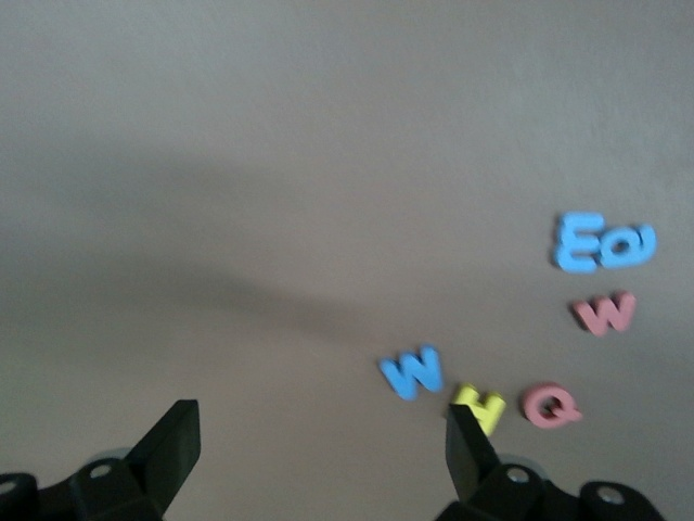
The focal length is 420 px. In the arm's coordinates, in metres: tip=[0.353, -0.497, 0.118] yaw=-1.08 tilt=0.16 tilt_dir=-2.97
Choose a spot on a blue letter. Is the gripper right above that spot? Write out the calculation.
Blue letter: pixel (425, 371)
Where the gripper would land: (344, 311)
Error right in the image ≈ 0.056 m
Error up in the image ≈ -0.042 m
Image right, in the arm's axes = (cos(yaw), sin(yaw)) = (cos(-1.08), sin(-1.08)) = (0.471, -0.882)
Image up, in the arm's axes = (-sin(yaw), cos(yaw)) = (0.882, 0.471)
Move = error right × image right + error up × image up = 0.056 × (0.471, -0.882) + (-0.042) × (0.882, 0.471) = (-0.011, -0.069) m
Target = tip + move = (0.353, -0.497) + (-0.011, -0.069) = (0.342, -0.566) m
Length of the move = √((-0.011)² + (-0.069)²) = 0.070 m
Lined up (within 0.02 m)? 0.070 ≥ 0.02, so no
